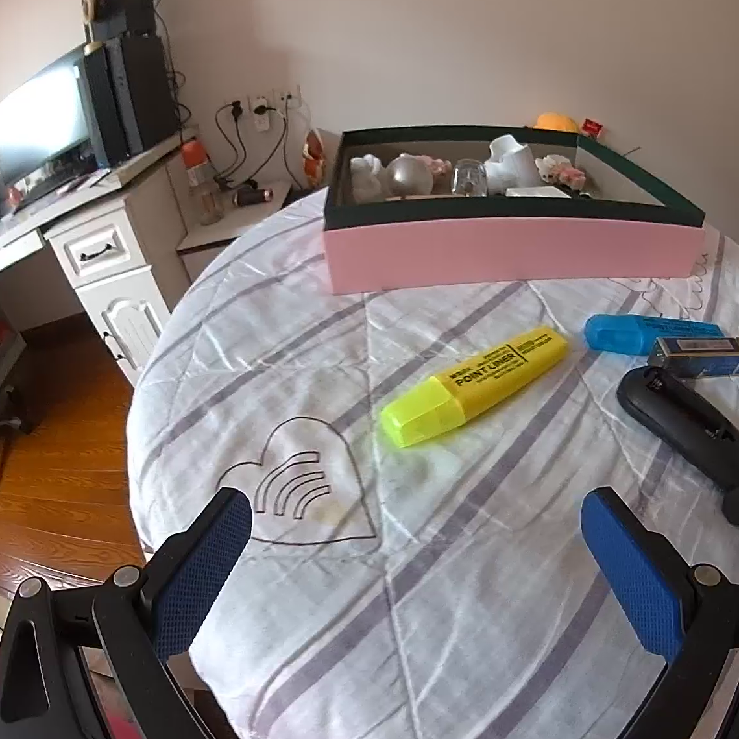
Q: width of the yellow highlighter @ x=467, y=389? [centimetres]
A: 2.5 centimeters
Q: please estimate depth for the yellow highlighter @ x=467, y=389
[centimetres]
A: 17.1 centimeters
